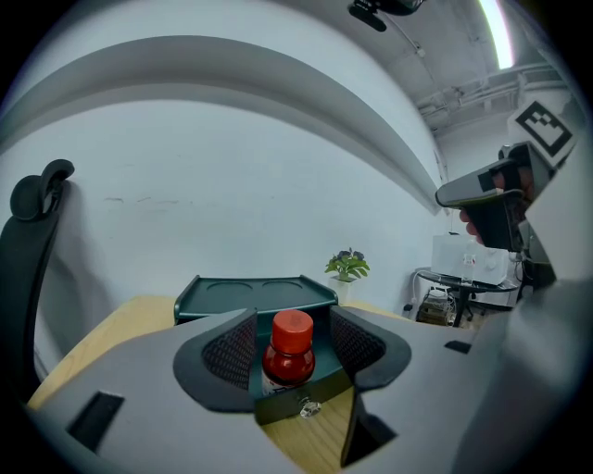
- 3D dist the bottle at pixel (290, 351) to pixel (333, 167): 0.589 m
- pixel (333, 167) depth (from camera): 0.519 m
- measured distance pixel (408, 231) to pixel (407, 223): 0.064 m
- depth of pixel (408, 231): 0.885 m
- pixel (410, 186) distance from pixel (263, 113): 1.198 m
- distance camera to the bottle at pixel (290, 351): 0.087 m
